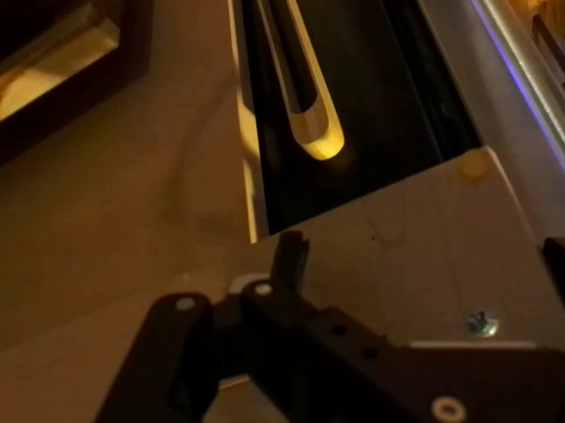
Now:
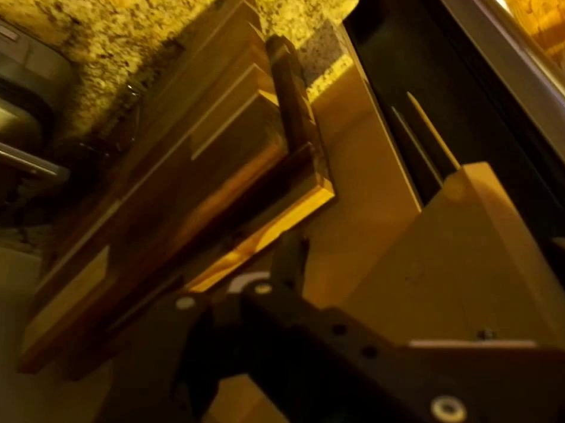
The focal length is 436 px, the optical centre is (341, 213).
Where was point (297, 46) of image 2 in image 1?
out of view
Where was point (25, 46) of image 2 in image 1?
out of view
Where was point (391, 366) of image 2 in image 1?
on the gripper
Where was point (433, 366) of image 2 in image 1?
on the gripper
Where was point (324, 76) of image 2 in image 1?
out of view
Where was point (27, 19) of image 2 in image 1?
out of view
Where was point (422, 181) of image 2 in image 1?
[257, 57]
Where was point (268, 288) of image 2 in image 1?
on the gripper
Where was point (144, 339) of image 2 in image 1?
on the gripper
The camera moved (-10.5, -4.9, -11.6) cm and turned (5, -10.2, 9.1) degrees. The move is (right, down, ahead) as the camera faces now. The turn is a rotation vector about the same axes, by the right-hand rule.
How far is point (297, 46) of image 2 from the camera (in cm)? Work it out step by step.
In image 1: out of view, so can't triangulate
Estimated depth ~ 65.9 cm
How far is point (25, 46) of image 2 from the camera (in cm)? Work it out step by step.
In image 1: out of view, so can't triangulate
Estimated depth ~ 53.7 cm
